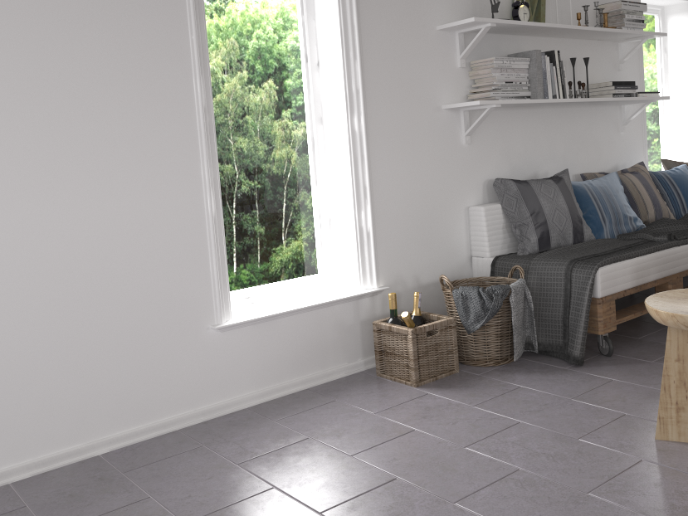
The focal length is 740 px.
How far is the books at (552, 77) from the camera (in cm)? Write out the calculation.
Edges: (550, 50), (556, 98)
Actual size ~ 27.4 cm
Apparent size = sqrt((556 - 550)**2 + (98 - 50)**2) = 48 px
Depth = focal length * actual size / apparent size = 740 * 27.4 / 48 = 422.4 cm
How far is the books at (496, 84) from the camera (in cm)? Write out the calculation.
Edges: (471, 85), (529, 84)
Actual size ~ 31.6 cm
Apparent size = sqrt((529 - 471)**2 + (85 - 84)**2) = 58 px
Depth = focal length * actual size / apparent size = 740 * 31.6 / 58 = 403.2 cm
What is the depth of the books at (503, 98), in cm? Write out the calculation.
Edges: (468, 99), (530, 97)
Actual size ~ 33.8 cm
Apparent size = sqrt((530 - 468)**2 + (99 - 97)**2) = 62 px
Depth = focal length * actual size / apparent size = 740 * 33.8 / 62 = 403.4 cm
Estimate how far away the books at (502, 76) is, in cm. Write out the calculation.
Edges: (469, 76), (527, 76)
Actual size ~ 32.0 cm
Apparent size = 527 - 469 = 58 px
Depth = focal length * actual size / apparent size = 740 * 32.0 / 58 = 408.3 cm
